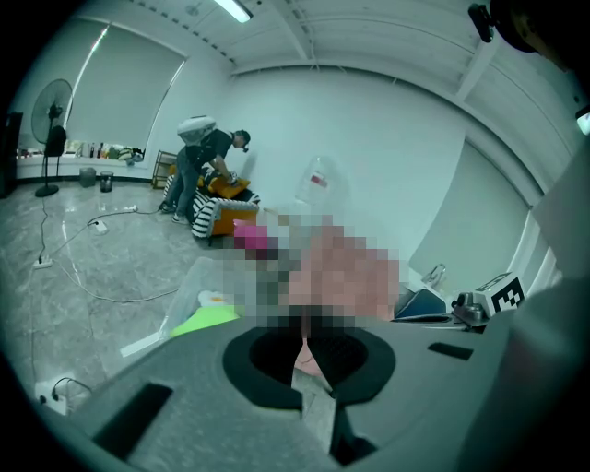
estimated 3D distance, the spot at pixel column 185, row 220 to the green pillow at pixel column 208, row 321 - 153.9 centimetres.
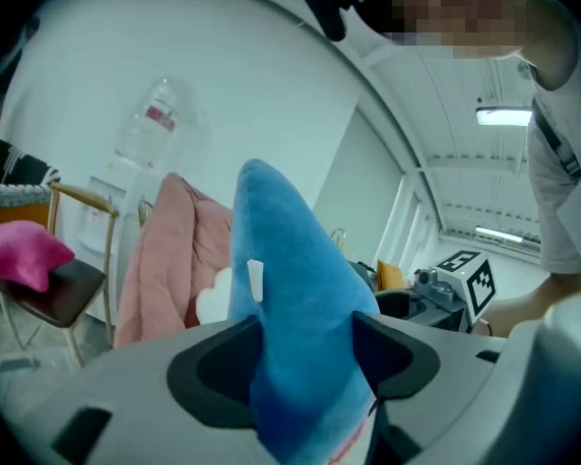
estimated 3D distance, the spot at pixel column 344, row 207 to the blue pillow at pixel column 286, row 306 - 160.7 centimetres.
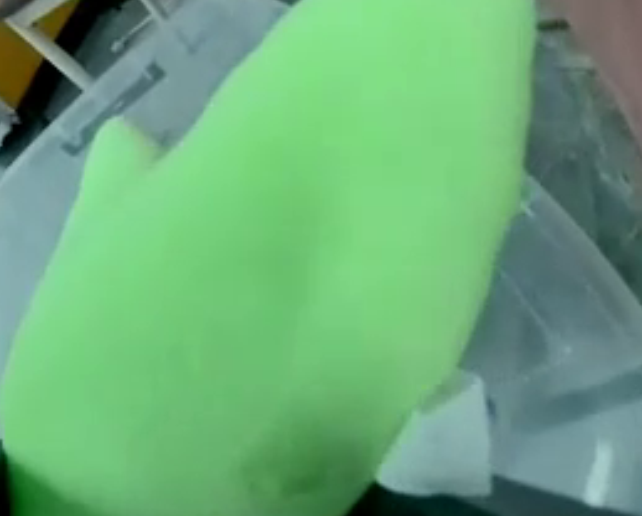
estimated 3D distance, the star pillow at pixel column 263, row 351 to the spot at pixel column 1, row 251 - 44.8 centimetres.
